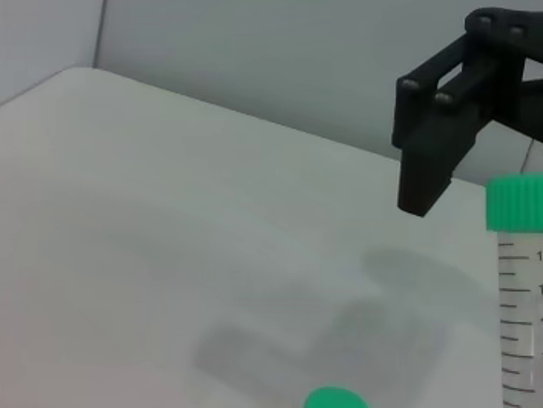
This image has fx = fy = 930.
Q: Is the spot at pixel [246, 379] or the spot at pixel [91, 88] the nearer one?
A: spot at pixel [246, 379]
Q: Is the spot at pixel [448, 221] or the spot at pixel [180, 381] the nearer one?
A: spot at pixel [180, 381]
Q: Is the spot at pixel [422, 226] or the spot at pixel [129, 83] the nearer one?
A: spot at pixel [422, 226]
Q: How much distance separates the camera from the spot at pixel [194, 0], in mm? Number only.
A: 768
